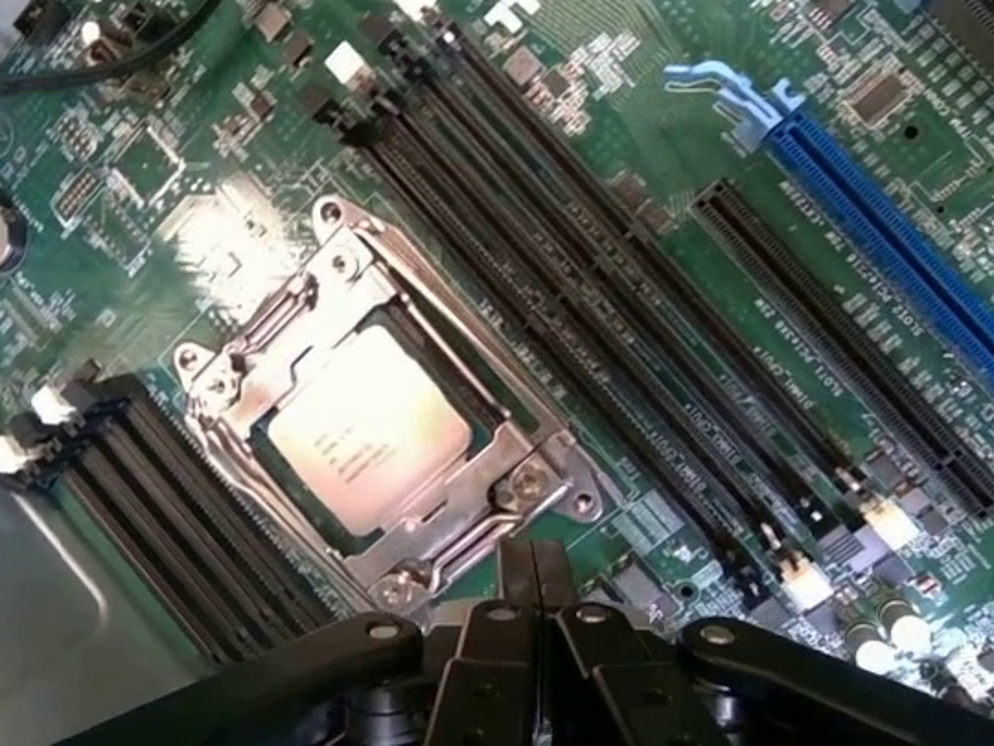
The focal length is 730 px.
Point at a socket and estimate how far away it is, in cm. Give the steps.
Position in the image: (381, 439)
Endpoints: (275, 525), (490, 330)
Span in the image = sqrt((490 - 275)^2 + (525 - 330)^2) = 290 px
True span: about 7.7 cm
Depth = focal length * true span / span in the image = 730 * 7.7 / 290 = 19.4 cm
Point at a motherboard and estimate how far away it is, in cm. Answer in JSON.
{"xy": [694, 135], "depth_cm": 16.1}
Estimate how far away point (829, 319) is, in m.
0.151
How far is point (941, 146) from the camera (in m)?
0.151
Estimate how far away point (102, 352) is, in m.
0.200
